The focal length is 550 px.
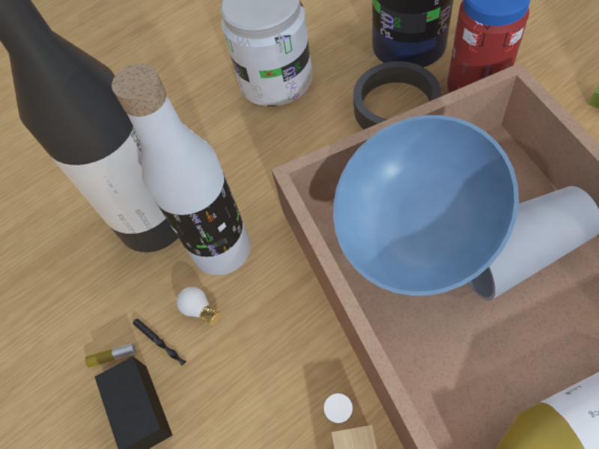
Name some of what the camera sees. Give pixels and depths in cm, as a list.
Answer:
- bulb [197,305]: 49.2 cm
- coin [338,408]: 45.4 cm
- bottle [183,174]: 39.9 cm

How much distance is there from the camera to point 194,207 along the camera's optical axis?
0.425m

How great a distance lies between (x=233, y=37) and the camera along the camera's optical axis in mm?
555

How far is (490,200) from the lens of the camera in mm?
431

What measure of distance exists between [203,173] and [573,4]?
52.2cm

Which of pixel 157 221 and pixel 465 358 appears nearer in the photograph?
pixel 465 358

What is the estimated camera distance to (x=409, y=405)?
37.9cm

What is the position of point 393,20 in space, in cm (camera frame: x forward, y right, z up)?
(58.3, 10.0, 21.8)

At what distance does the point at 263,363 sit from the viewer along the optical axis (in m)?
0.482

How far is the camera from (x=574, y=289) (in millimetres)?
479

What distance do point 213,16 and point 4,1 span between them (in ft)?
1.396

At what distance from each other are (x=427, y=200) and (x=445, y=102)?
0.106m

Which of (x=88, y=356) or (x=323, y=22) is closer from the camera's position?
(x=88, y=356)

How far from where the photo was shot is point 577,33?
2.076 feet

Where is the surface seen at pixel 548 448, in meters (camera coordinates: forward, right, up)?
(0.370, 0.169, -0.152)

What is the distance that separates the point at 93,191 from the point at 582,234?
408 millimetres

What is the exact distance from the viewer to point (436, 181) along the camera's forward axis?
1.519 ft

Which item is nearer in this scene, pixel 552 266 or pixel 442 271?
pixel 442 271
